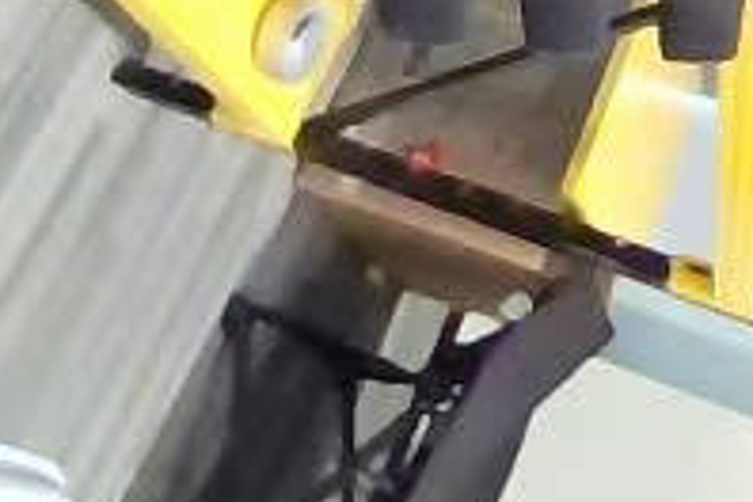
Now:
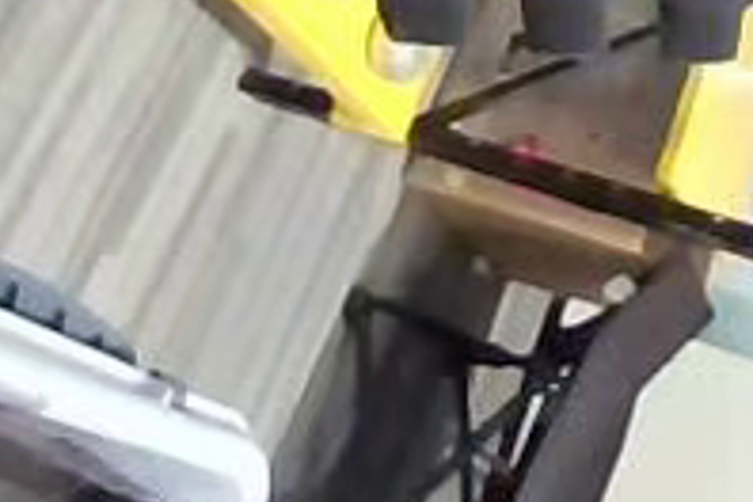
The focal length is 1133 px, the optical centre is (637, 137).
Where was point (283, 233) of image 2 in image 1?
[158, 236]
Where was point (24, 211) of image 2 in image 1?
out of view
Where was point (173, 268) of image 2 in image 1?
[30, 270]
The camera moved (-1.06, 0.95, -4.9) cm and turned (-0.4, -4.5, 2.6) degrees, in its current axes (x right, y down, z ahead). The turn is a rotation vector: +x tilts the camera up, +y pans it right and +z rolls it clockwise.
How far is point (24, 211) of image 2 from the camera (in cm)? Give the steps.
In image 1: out of view, so can't triangulate
Depth by eye ≈ 110.5 cm
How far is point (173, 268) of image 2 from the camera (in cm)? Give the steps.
In image 1: (30, 270)
Lens distortion: small
Corrected for the turn = (30, 270) rotated by (0.4, 4.5, -2.6) degrees = (147, 282)
Shift in x = 147 − 173 = -26 px
Pixels from centre = 147 − 637 = -490 px
Depth = (focal length × move right − pixels from centre × move ahead) ÷ shift = (1133 × (-1.06) − (-490) × (-4.9)) ÷ (-26) = (-1200.98 − 2401) ÷ (-26) = -3601.98 ÷ (-26) = 138.5 cm
